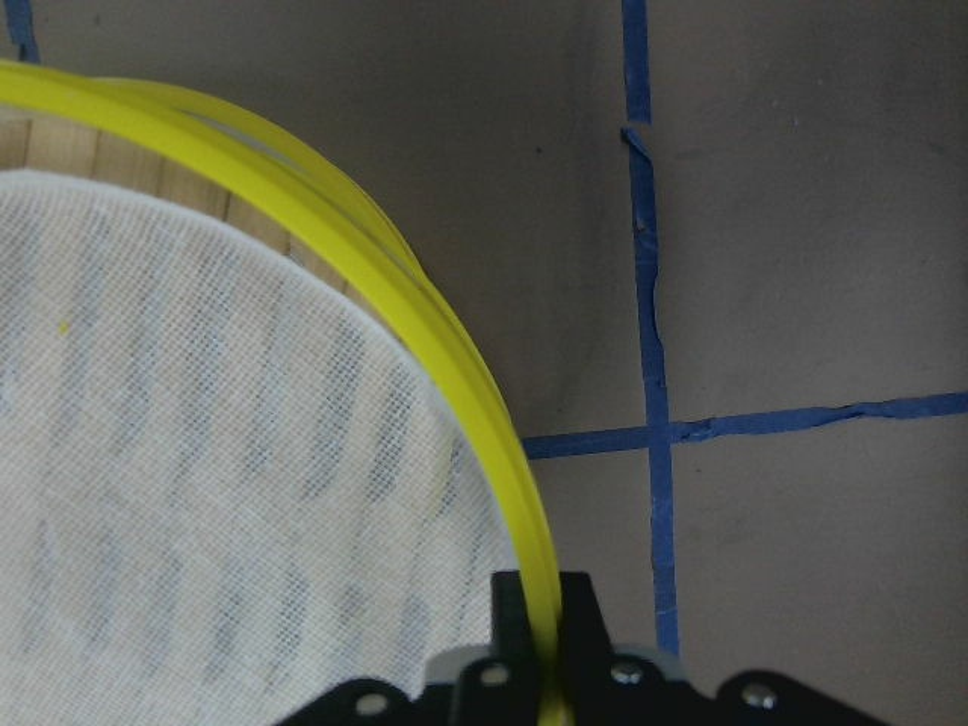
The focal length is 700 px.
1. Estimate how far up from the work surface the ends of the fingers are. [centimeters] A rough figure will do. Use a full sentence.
The tool tip's height over the work surface is 15 centimeters.
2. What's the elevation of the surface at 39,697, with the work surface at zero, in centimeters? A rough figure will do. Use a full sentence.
The surface at 39,697 is 14 centimeters above the work surface.
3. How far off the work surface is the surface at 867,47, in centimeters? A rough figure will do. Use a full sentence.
The surface at 867,47 is 0 centimeters above the work surface.
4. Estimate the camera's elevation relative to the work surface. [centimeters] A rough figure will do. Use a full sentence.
The camera is 30 centimeters above the work surface.
